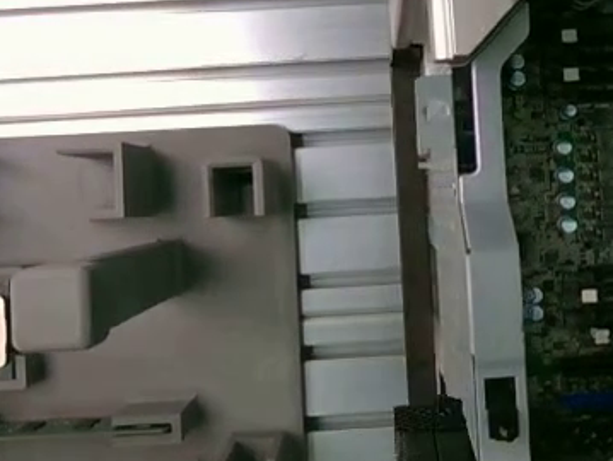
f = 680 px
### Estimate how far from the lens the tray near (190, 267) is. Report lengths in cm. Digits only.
38.7

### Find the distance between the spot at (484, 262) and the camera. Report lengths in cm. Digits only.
20.8

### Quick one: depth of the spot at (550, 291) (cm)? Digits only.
35.3

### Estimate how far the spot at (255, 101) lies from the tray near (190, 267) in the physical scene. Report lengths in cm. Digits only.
9.9

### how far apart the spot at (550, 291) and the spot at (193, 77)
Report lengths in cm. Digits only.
22.9

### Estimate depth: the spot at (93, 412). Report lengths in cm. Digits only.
39.7

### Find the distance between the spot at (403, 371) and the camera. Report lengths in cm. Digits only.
38.4

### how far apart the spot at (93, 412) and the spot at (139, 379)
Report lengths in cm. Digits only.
3.1

